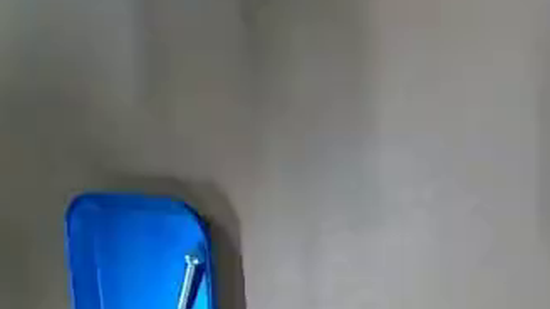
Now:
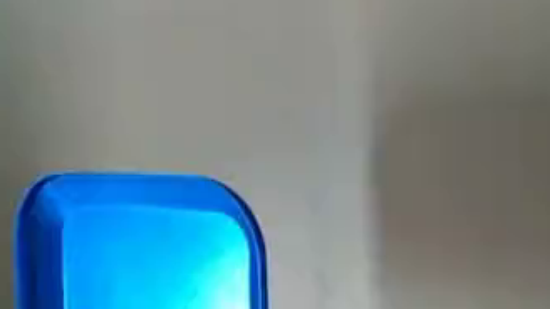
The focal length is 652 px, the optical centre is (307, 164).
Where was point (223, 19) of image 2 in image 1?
out of view
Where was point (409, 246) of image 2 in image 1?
[261, 122]
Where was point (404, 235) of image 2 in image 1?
[256, 113]
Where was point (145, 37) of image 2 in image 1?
out of view
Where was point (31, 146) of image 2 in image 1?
out of view
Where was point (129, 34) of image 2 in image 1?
out of view
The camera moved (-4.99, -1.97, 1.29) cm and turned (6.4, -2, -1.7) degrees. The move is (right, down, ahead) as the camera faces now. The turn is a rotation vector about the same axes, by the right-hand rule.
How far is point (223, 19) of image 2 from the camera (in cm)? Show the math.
Match in image 1: out of view, so can't triangulate
Estimated depth ≈ 29.9 cm
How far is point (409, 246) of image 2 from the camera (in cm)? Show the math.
Match in image 1: (261, 122)
Lens distortion: small
Corrected for the turn = (261, 122) rotated by (-6.4, 2, 1.7) degrees = (284, 194)
Parallax in x = 284 − 409 = -125 px
Pixels from centre = 284 − 307 = -23 px
Depth = (focal length × move right − pixels from centre × move ahead) ÷ parallax = (652 × (-4.99) − (-23) × 1.29) ÷ (-125) = (-3253.48 − (-29.67)) ÷ (-125) = -3223.81 ÷ (-125) = 25.8 cm
